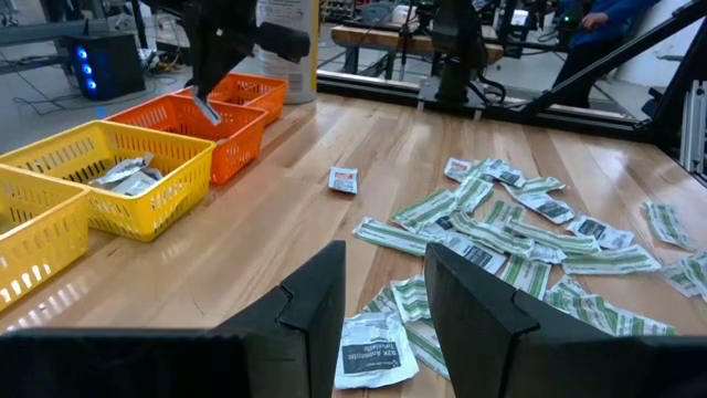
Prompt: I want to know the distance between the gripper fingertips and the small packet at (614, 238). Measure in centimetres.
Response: 36.8

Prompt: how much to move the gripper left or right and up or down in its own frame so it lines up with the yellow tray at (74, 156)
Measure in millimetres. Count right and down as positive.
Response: [-302, 25]

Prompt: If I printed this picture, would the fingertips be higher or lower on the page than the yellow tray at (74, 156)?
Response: lower

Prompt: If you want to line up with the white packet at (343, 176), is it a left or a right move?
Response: left

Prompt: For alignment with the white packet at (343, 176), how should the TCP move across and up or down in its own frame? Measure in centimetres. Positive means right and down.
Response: [-2.7, 6.6]

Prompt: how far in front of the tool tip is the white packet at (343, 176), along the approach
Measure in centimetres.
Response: 33.1

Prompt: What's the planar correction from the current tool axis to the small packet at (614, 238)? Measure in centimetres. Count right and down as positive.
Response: [25.9, 10.6]

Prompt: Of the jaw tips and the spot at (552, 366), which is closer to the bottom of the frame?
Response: the spot at (552, 366)

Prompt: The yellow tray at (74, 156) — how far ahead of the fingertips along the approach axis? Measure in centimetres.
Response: 26.2

